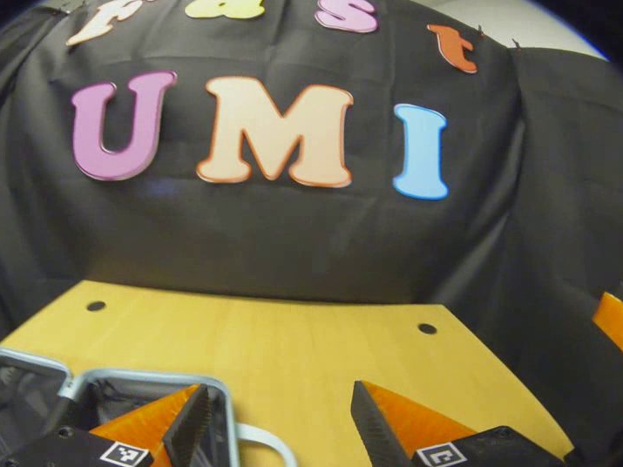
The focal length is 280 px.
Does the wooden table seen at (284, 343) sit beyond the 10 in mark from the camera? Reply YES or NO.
YES
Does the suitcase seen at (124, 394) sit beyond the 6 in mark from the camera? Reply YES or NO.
YES
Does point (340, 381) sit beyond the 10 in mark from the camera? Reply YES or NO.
YES
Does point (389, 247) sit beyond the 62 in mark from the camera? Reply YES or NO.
NO
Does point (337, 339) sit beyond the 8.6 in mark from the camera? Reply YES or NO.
YES
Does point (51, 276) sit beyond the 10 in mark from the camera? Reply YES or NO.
YES
